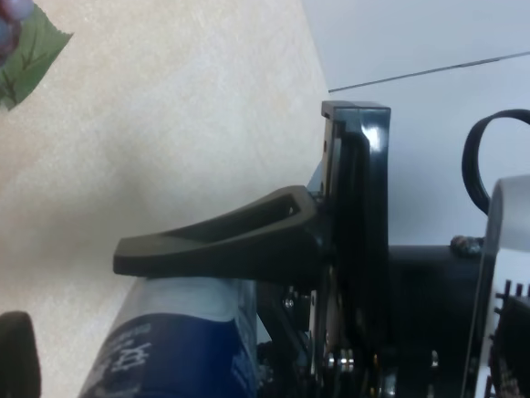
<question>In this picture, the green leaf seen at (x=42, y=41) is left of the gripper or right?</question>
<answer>left</answer>
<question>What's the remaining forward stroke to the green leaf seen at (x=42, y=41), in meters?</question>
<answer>0.199 m</answer>
